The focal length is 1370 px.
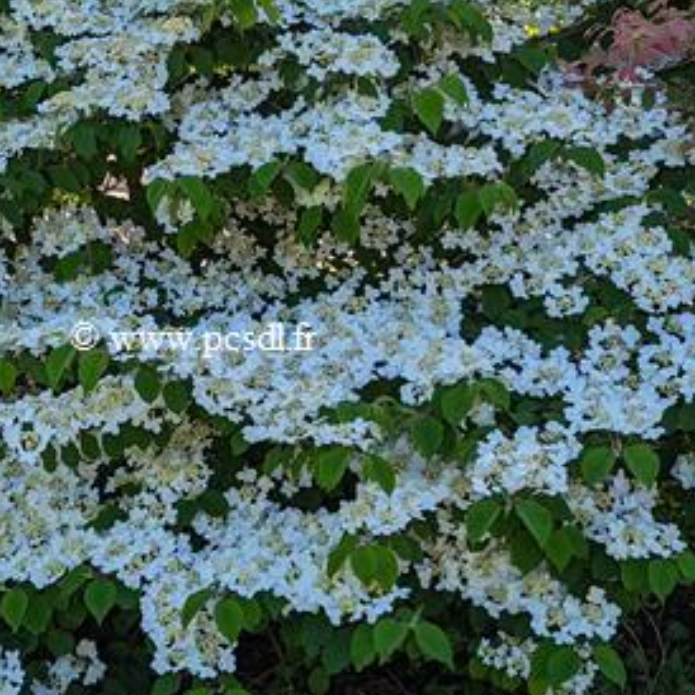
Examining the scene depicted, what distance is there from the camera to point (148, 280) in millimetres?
2596

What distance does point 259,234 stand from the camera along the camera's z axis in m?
2.70

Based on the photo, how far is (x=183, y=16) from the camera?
2484 mm

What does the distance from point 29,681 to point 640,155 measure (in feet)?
4.84

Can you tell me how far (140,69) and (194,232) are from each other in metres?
0.31

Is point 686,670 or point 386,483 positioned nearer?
point 386,483

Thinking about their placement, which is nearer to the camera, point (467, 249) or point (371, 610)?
point (371, 610)

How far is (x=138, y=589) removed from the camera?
89.0 inches

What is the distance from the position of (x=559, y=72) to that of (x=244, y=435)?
3.66 feet

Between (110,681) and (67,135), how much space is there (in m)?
0.99

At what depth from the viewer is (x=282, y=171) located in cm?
233

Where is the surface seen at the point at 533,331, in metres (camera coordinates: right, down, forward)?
(0.32, -0.03, 2.44)

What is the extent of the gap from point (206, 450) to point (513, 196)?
693 mm

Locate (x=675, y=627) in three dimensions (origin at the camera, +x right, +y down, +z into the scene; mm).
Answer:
(629, 542, 2746)

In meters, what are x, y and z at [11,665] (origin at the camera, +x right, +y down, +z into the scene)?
(-0.58, 0.55, 2.31)

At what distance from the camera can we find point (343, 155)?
2.29m

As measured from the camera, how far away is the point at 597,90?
8.78ft

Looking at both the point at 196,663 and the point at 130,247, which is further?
the point at 130,247

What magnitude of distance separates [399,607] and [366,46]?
3.20 feet

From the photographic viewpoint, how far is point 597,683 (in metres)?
2.59

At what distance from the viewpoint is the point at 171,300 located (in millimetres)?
2543
